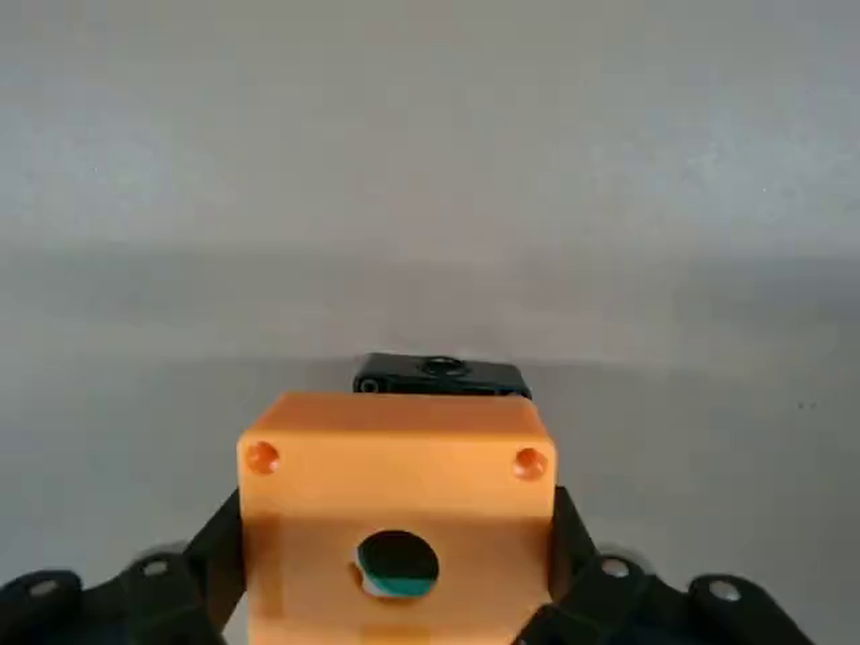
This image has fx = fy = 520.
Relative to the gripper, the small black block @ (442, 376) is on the right.
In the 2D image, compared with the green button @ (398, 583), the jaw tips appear higher.
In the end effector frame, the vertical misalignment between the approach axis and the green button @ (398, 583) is 9 mm down.
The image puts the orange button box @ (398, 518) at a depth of 125 mm.
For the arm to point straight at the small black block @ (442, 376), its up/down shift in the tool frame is 25 mm up.
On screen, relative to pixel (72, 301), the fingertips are lower.
